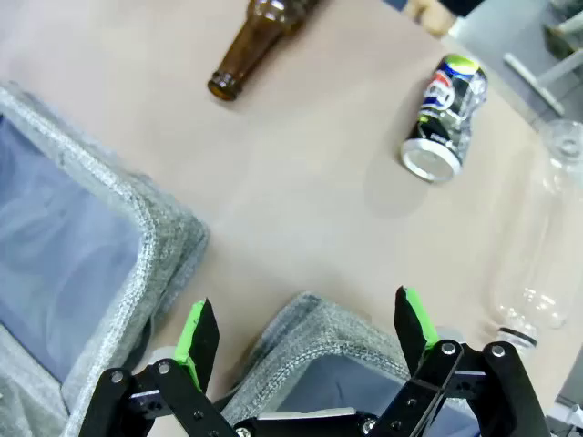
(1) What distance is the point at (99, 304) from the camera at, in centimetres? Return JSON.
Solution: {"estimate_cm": 19.0}
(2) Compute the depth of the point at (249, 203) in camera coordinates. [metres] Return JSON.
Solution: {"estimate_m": 0.212}
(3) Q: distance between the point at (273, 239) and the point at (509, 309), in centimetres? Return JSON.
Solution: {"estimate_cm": 21.0}
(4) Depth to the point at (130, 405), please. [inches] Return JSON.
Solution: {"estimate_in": 3.2}
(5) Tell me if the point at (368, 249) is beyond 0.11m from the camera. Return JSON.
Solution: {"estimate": true}
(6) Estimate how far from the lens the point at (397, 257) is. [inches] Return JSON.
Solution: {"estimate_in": 8.9}
